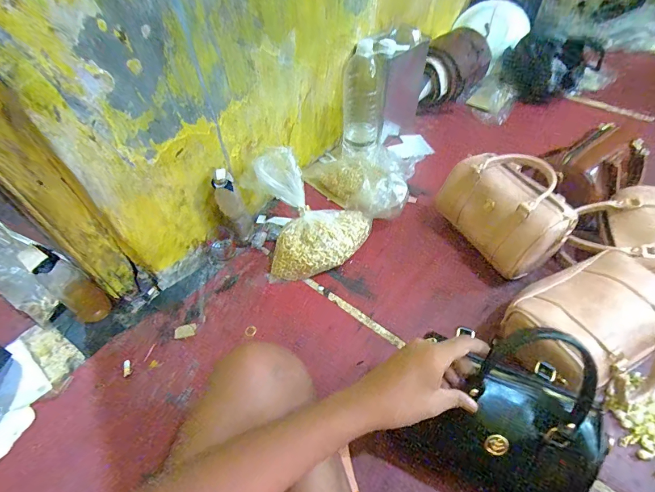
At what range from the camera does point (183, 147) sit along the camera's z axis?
1.896 feet

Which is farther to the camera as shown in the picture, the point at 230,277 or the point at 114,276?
the point at 230,277

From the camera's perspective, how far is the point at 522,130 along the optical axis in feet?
3.37

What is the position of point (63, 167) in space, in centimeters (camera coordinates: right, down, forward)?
(-34.7, -10.4, 46.3)

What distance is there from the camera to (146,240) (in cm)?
62.4

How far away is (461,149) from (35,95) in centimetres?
97.4

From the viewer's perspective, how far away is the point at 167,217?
0.64m

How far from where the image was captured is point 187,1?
1.587ft

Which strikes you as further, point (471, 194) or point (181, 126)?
point (471, 194)

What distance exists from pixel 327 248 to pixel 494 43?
105.2cm

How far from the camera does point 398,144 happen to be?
3.147 ft

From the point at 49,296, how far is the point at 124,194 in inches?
12.10

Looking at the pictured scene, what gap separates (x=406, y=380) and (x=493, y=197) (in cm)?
42.8

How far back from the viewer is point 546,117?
1.05 meters

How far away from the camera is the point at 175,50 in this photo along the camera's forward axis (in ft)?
1.65

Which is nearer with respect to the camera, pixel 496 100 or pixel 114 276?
pixel 114 276

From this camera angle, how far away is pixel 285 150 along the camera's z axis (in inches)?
26.89

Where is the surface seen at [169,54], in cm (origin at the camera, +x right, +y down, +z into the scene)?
(-22.3, -26.9, 49.6)

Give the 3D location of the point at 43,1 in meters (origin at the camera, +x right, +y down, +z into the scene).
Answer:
(-0.294, -0.254, 0.365)

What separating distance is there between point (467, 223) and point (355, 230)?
0.22 metres

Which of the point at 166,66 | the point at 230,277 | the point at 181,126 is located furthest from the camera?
the point at 230,277

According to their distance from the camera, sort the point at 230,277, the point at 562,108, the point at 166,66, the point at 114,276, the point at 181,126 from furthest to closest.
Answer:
the point at 562,108
the point at 230,277
the point at 114,276
the point at 181,126
the point at 166,66

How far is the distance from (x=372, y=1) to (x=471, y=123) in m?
0.45
